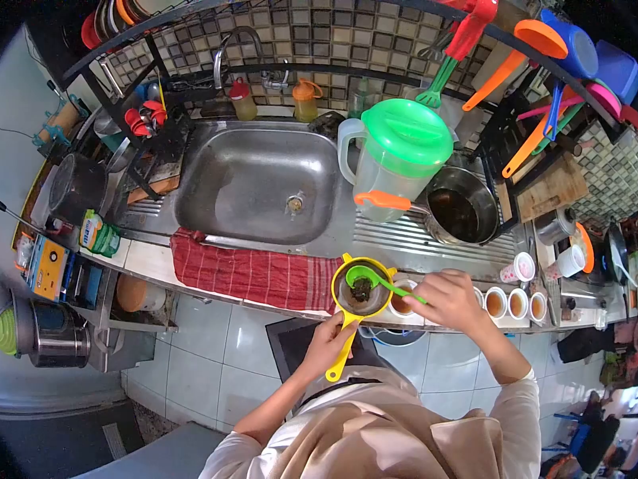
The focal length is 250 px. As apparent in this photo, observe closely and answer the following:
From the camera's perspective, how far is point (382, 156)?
38.5 centimetres

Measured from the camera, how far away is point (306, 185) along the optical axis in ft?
2.49

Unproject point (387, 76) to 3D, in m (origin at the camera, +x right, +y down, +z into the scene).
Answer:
(0.180, -0.442, 0.538)

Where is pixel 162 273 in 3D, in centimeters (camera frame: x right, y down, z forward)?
(-39.3, 8.1, 51.9)

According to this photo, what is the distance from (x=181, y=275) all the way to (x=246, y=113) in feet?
1.74

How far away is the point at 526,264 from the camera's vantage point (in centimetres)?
45.7

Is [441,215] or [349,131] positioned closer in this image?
[349,131]

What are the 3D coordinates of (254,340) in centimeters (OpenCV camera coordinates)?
(-37.6, 58.3, 130.7)

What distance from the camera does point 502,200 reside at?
477mm

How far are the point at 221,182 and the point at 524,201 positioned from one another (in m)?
0.87

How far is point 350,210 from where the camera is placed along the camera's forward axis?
23.34 inches

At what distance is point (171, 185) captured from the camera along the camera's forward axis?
62.1 cm

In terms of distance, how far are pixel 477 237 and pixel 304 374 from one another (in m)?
0.53

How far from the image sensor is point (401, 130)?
1.172ft

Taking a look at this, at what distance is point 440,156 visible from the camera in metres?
0.37

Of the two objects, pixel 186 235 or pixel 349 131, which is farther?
pixel 186 235

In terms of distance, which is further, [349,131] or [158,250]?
[158,250]

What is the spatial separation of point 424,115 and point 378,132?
89 millimetres

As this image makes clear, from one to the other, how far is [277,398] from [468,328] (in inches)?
12.09

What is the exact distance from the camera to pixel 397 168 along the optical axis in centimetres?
39.4

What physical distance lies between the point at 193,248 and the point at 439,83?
606mm
